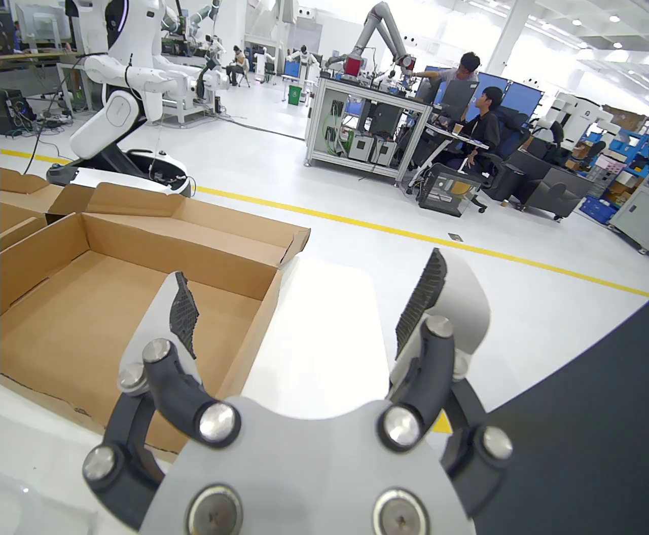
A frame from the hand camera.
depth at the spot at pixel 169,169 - 61.8 inches
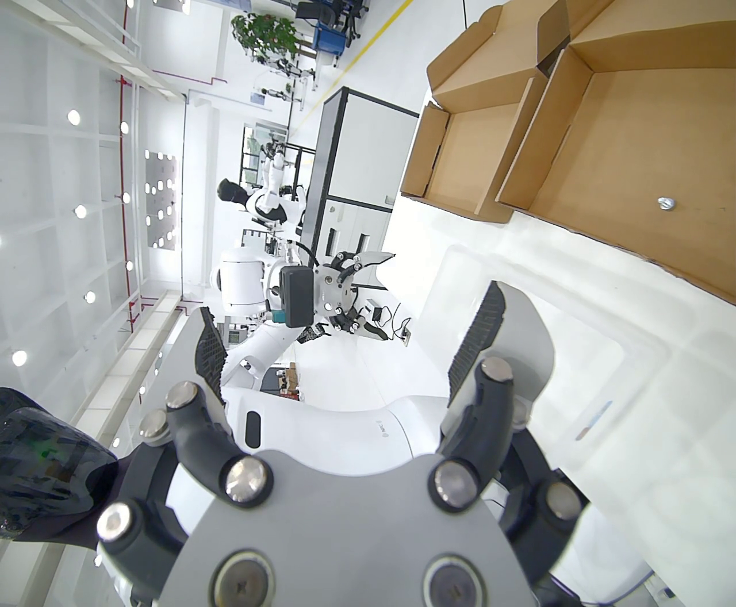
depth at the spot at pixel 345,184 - 39.5 inches
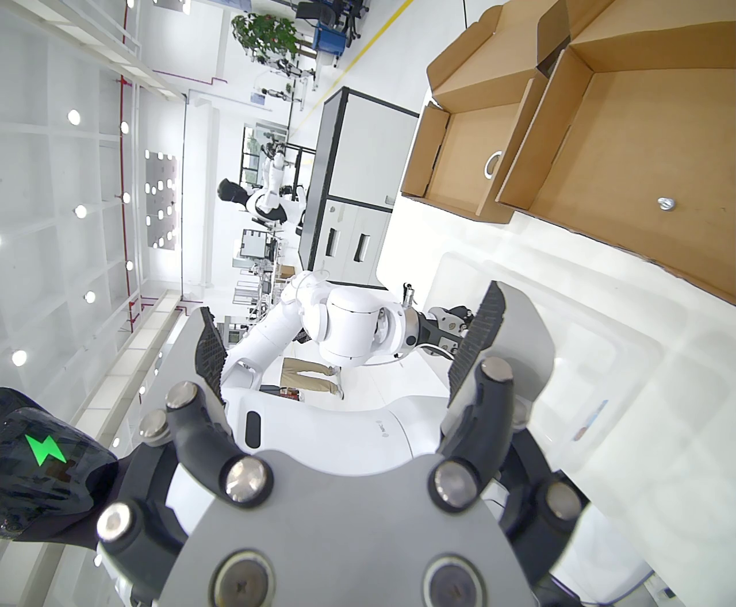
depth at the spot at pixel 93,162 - 154.7 inches
